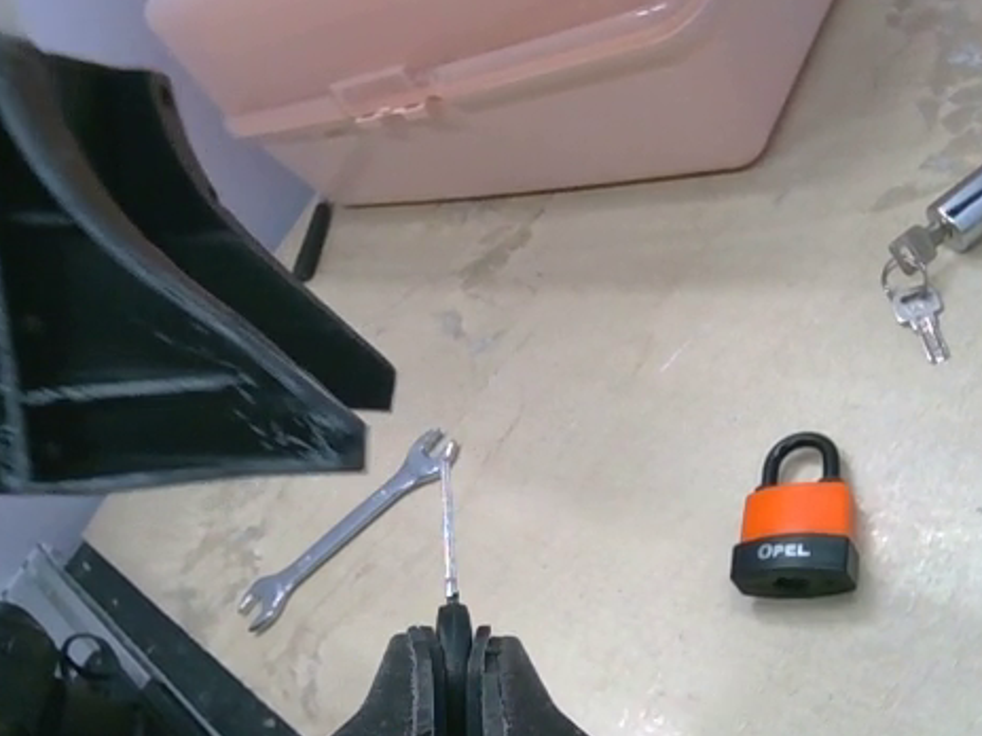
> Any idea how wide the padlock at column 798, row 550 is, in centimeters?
4.2
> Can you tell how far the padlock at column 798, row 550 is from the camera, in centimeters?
34.8
